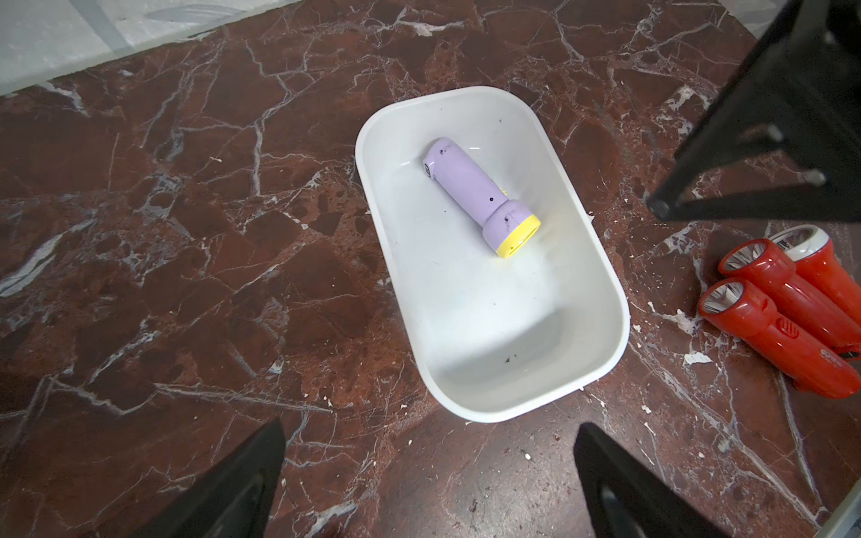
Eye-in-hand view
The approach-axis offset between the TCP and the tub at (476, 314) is 167 millimetres.
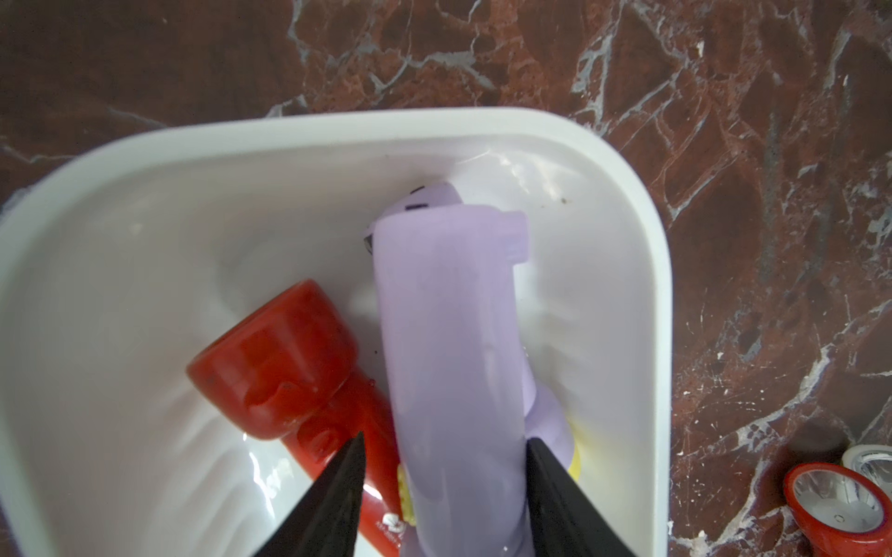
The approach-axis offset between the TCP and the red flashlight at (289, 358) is 13 millimetres.
